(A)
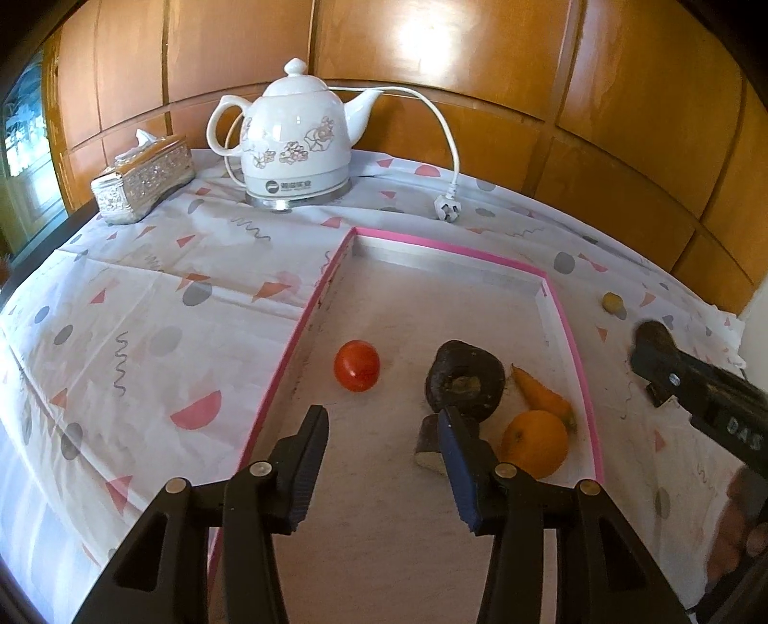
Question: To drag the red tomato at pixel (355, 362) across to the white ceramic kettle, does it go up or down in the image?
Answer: up

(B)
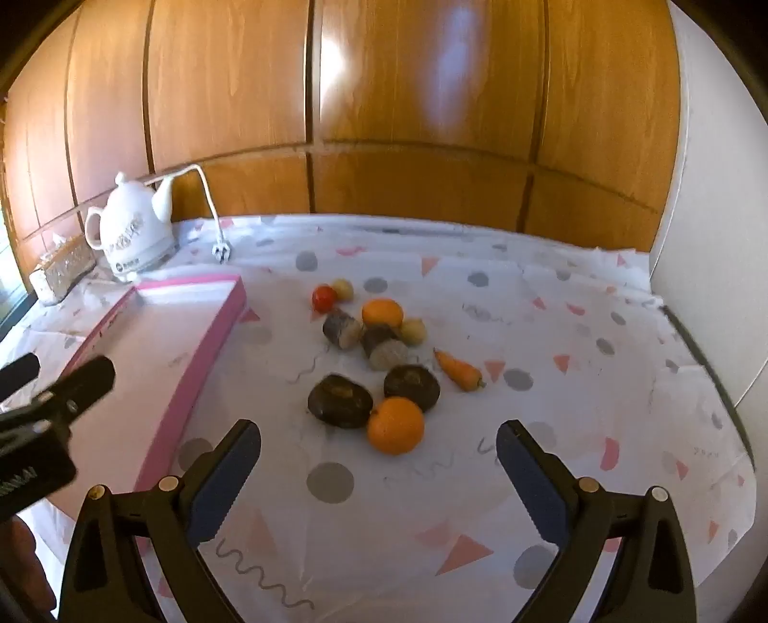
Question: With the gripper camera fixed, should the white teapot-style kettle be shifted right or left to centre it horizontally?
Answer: right

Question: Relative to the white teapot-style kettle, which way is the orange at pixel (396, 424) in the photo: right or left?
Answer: right

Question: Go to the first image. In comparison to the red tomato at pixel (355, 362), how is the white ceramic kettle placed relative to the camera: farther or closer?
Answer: farther

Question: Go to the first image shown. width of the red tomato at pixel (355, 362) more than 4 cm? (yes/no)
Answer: no

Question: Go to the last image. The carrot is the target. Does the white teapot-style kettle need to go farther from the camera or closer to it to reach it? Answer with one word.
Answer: closer

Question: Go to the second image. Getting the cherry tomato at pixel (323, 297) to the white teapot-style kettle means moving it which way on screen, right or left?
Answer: left

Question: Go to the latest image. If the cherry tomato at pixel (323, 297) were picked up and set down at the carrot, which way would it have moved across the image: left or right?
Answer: right

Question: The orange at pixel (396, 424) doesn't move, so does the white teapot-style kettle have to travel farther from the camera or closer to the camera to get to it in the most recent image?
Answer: closer

